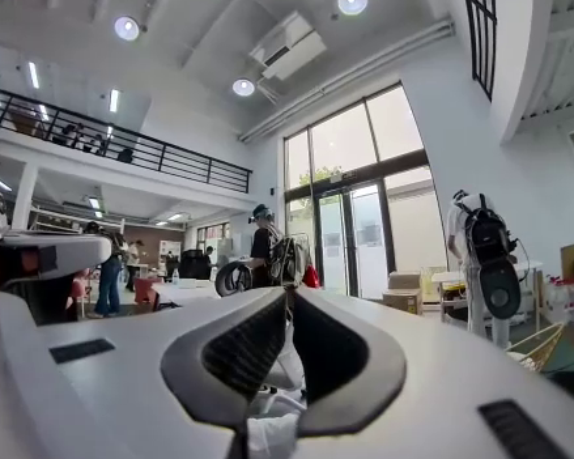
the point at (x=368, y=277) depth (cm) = 380.5
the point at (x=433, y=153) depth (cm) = 268.5
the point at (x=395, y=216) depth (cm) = 345.4
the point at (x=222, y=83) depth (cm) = 453.7
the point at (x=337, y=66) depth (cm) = 358.7
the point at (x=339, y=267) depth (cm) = 423.3
